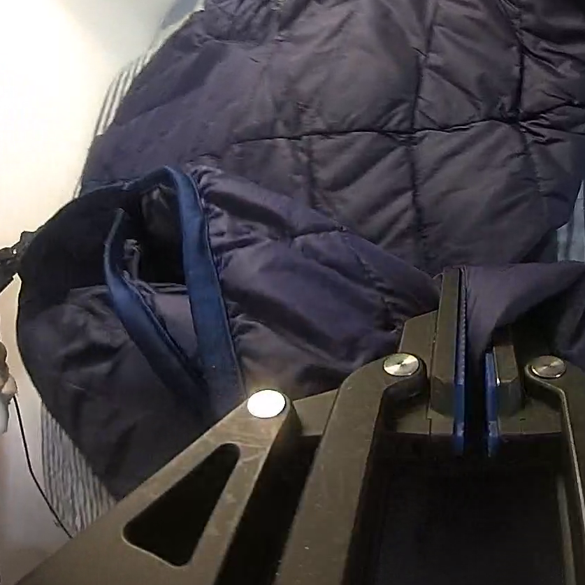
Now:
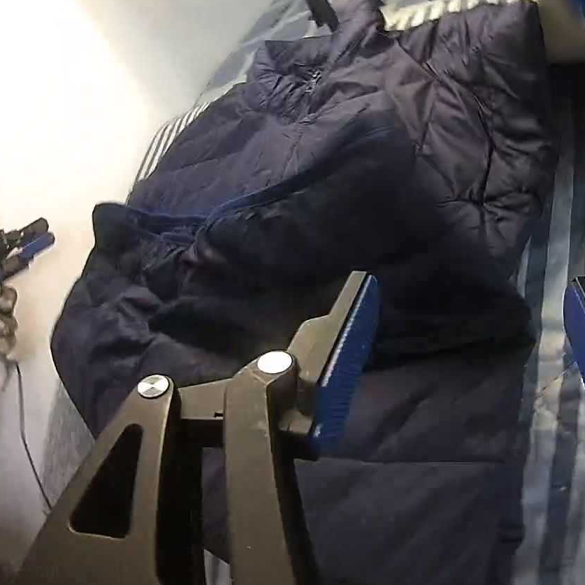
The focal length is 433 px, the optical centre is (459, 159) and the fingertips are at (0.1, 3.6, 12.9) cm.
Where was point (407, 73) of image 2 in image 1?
out of view
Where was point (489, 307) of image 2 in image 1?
[548, 259]
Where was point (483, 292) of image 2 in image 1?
[538, 240]
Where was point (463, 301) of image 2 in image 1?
[513, 253]
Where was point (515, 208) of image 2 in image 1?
[566, 127]
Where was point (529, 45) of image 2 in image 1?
out of view
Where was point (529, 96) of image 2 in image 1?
out of view
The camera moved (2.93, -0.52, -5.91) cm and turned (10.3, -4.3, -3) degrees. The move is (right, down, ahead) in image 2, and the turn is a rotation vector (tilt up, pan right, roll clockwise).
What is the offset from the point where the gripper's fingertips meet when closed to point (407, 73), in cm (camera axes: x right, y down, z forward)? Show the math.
Same point in image 1: out of view, so can't triangulate
Depth by eye ~ 34.6 cm
Right of the camera ~ -4.3 cm
Down from the camera ~ -7.0 cm
Offset = (right, down, depth) - fingertips = (-4.3, -7.0, 34.6) - (0.1, 3.6, 12.9) = (-4.4, -10.6, 21.7) cm
Is that point where the fingertips would close? no
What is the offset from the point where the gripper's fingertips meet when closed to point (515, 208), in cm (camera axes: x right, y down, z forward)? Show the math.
Same point in image 1: (566, 127)
Lens distortion: small
Corrected for the turn = (566, 127) rotated by (-10.3, 4.3, 3) degrees = (601, 212)
Disparity in x = 601 - 515 = 86 px
Pixels from centre = 601 - 459 = 142 px
Depth = (focal length * move right - pixels from centre * move ahead) / disparity = (433 * 2.93 - 142 * (-5.91)) / 86 = (1268.69 - (-839.22)) / 86 = 2107.91 / 86 = 24.5 cm
Right of the camera = (x - centre x) * depth / focal length = (515 - 459) * 24.5 / 433 = 3.2 cm
Down from the camera = (y - centre y) * depth / focal length = (208 - 159) * 24.5 / 433 = 2.8 cm
Offset = (right, down, depth) - fingertips = (3.2, 2.8, 24.5) - (0.1, 3.6, 12.9) = (3.1, -0.8, 11.6) cm
Is that point where the fingertips would close? no
